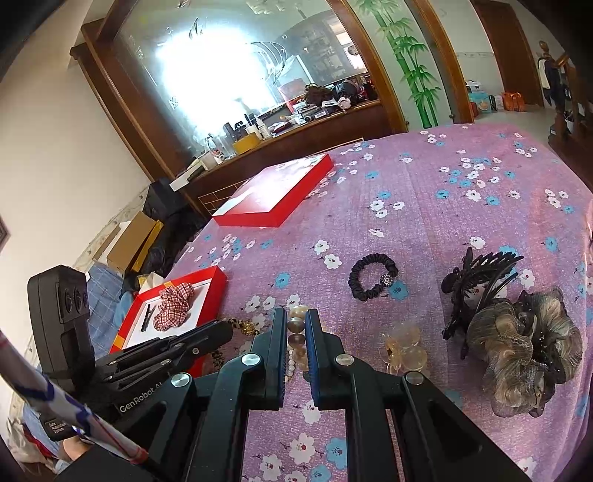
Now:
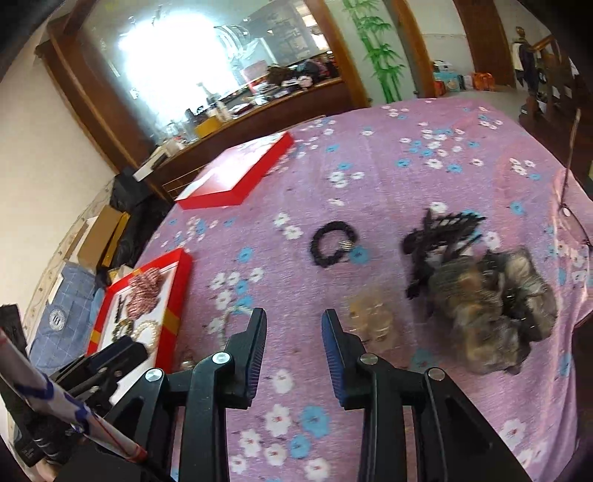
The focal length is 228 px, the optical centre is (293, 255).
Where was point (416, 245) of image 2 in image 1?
[456, 285]
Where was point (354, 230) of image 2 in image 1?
[394, 264]
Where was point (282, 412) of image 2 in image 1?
[307, 442]
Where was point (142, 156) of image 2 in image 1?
[179, 167]
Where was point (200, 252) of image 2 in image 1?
[235, 272]
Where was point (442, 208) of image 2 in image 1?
[480, 244]
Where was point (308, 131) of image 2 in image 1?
[348, 155]
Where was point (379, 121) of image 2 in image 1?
[418, 147]
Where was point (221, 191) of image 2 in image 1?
[259, 211]
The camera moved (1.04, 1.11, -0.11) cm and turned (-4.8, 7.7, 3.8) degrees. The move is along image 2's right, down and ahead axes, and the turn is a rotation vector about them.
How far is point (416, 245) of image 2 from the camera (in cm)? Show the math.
Match in image 1: (456, 285)
Lens distortion: too large to triangulate
Depth ≈ 16.0 cm
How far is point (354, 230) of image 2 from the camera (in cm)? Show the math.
Match in image 1: (394, 264)
Lens distortion: too large to triangulate
Depth ≈ 24.2 cm
